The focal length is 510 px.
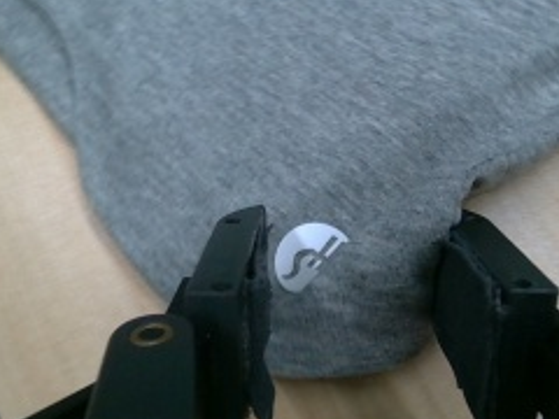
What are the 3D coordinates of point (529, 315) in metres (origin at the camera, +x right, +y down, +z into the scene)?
(0.035, 0.015, 0.069)

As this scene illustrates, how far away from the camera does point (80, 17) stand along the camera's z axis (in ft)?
0.579

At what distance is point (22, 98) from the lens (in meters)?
0.171

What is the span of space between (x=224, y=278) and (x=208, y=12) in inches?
4.81

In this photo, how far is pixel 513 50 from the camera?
14.6 cm

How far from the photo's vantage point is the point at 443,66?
14.5 cm

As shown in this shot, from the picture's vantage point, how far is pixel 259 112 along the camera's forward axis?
0.149m

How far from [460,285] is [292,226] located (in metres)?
0.048

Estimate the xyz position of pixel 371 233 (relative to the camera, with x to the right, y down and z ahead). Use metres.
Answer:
(0.020, 0.005, 0.110)

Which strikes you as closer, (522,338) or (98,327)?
(522,338)

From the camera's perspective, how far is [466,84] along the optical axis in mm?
139

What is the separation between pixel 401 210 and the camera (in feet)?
0.367

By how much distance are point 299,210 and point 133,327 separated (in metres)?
0.061

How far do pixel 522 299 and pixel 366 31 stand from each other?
115mm

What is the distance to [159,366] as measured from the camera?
2.47 inches

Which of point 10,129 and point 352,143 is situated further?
point 10,129

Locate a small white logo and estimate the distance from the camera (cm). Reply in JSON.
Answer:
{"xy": [310, 254], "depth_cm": 11.2}

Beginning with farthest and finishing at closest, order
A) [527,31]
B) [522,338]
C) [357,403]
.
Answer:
1. [527,31]
2. [357,403]
3. [522,338]
